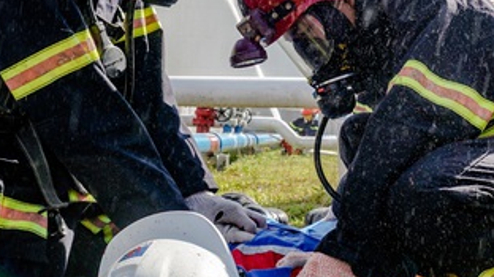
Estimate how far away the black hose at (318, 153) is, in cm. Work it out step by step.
Edge pixels: (322, 116), (332, 200)
True span ≈ 33.7 cm
Span in the image = √((332 − 322)² + (200 − 116)²) = 85 px
Focal length ≈ 650 px
Distance = focal length × true span ÷ span in the image = 650 × 33.7 ÷ 85 = 257.7 cm
